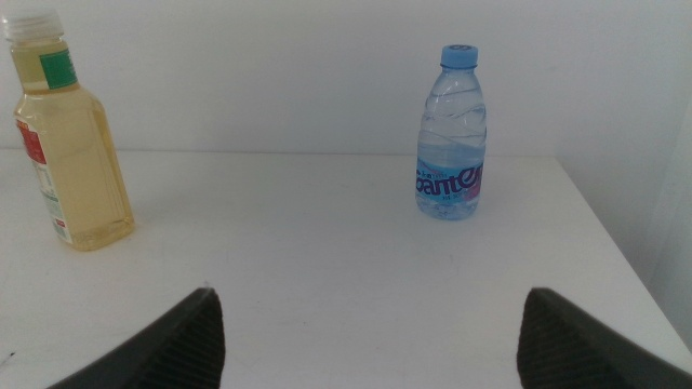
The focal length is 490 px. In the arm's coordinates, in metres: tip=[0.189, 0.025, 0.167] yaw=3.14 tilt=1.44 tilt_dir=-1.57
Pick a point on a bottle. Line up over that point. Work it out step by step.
Bottle: at (58, 112)
Going straight down, the gripper lands: below the image
Gap right in the image ≈ -0.236 m
Gap up in the image ≈ 0.286 m
Image right, in the arm's axes = (cos(yaw), sin(yaw)) = (cos(3.14), sin(3.14)) = (-1.000, 0.002)
Image up, in the arm's axes = (-sin(yaw), cos(yaw)) = (-0.002, -1.000)
Move = gap right × image right + gap up × image up = -0.236 × (-1.000, 0.002) + 0.286 × (-0.002, -1.000) = (0.235, -0.286) m
Target = tip + move = (0.189, 0.025) + (0.235, -0.286) = (0.424, -0.261) m
Distance to move = √(0.235² + (-0.286)²) = 0.370 m
Lined up before the move (within 0.02 m)? 0.370 ≥ 0.02, so no
